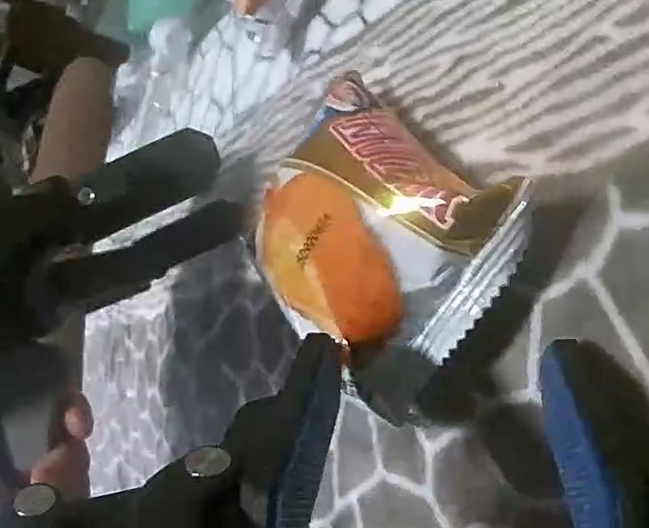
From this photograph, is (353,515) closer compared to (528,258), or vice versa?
(528,258)

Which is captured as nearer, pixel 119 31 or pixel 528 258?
pixel 528 258

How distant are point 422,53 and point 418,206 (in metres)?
0.078

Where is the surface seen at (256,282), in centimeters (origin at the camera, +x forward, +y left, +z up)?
(24.9, 2.8, -0.8)

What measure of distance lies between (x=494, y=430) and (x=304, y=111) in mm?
155

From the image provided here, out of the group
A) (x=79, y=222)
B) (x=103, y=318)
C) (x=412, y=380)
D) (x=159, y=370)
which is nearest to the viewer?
(x=412, y=380)

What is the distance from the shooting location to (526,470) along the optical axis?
126 mm

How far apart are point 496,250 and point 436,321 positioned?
20 millimetres

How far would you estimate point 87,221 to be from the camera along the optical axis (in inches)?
6.28

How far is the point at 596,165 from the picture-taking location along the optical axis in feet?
0.403

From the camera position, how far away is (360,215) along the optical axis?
0.138 meters

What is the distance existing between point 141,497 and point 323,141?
10.5cm

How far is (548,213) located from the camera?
133 mm

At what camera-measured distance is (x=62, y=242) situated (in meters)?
0.161

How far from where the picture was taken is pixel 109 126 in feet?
3.331

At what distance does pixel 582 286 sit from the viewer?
0.401ft

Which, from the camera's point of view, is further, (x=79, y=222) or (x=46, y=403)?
(x=46, y=403)

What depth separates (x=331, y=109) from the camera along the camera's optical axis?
172mm

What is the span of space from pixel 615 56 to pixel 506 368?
7.9 cm

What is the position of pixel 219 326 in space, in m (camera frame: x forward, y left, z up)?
(0.275, 0.049, -0.029)

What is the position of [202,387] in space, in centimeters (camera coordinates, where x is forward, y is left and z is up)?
(28.3, 6.0, -6.0)

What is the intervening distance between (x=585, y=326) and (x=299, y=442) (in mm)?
67

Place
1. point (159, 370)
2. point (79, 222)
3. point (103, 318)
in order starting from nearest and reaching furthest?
1. point (79, 222)
2. point (159, 370)
3. point (103, 318)
